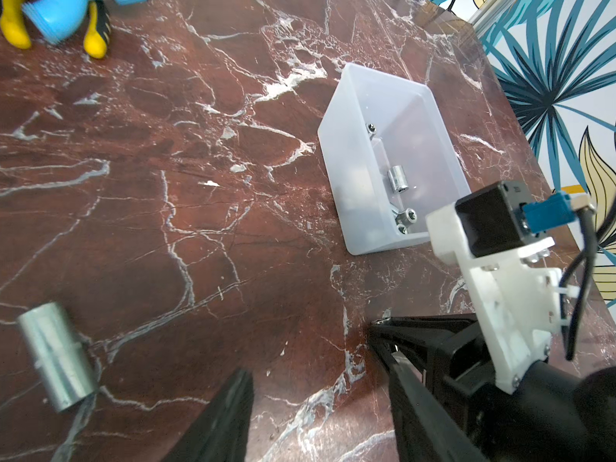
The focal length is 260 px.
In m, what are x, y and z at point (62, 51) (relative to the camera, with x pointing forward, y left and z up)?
(0.191, 0.173, 0.119)

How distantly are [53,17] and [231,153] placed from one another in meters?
0.127

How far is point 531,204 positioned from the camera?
0.121 meters

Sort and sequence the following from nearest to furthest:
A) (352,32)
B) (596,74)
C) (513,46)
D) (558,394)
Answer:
(558,394) < (352,32) < (596,74) < (513,46)

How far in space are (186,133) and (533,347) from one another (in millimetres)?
263

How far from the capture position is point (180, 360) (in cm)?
16.2

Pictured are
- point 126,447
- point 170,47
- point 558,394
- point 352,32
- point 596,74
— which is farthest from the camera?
point 596,74

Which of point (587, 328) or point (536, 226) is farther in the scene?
point (587, 328)

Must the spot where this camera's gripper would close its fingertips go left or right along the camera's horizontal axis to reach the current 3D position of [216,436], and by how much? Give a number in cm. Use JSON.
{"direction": "left", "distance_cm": 2.8}

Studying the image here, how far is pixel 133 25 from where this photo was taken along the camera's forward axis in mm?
222

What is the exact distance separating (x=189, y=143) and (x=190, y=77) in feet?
0.209

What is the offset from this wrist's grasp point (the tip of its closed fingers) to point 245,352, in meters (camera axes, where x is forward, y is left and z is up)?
(0.083, 0.047, -0.027)

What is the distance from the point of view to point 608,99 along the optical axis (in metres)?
0.460

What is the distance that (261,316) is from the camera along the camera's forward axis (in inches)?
7.49

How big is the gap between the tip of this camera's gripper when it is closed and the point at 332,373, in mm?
116

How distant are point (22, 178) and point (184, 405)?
6.17 inches

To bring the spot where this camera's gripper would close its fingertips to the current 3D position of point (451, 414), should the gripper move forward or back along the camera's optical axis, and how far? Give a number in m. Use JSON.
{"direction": "forward", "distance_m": 0.024}

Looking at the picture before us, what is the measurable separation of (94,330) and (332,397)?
15.7 cm

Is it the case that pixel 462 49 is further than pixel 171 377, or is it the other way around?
pixel 462 49

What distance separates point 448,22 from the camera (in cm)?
54.3

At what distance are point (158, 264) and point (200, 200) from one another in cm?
5.1

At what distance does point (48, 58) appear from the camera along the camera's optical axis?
0.610 ft

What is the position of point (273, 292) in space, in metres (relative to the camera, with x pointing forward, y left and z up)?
(0.199, 0.026, -0.044)

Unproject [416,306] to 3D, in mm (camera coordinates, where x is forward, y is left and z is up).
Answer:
(255, -110, -71)

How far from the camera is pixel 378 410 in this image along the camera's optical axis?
0.204 m

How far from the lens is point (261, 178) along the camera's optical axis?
227 mm
